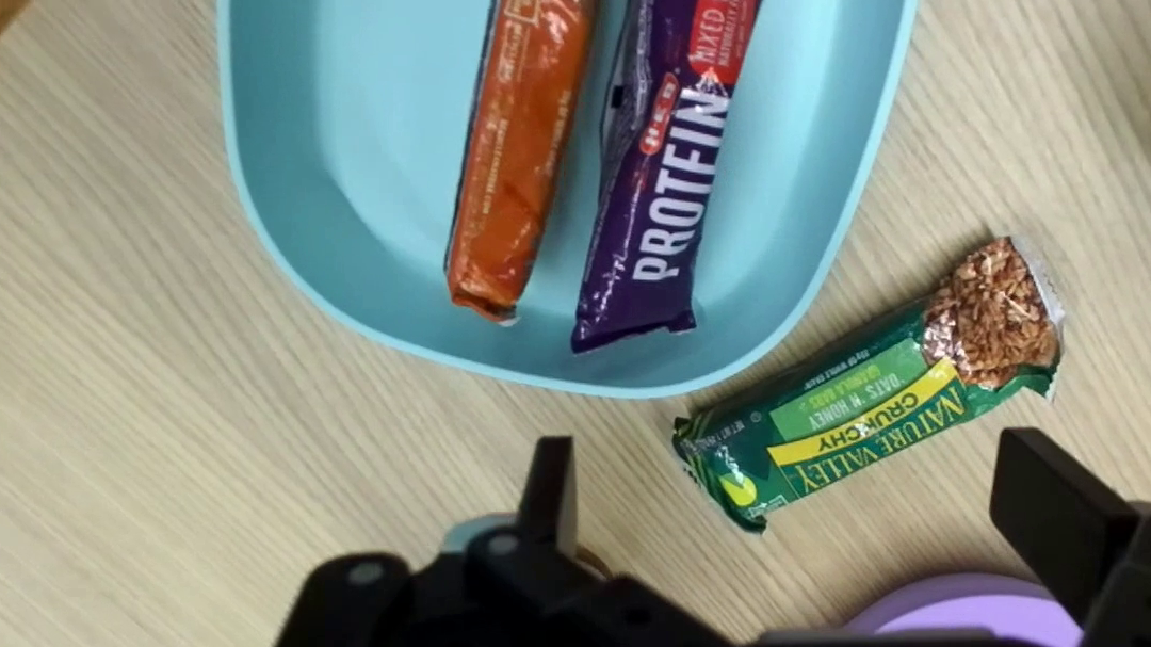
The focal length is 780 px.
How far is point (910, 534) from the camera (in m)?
0.306
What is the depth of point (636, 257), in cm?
22.8
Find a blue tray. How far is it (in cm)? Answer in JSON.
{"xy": [377, 140], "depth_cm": 25.5}
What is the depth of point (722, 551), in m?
0.315
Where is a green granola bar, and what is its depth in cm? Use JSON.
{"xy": [871, 404], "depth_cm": 25.9}
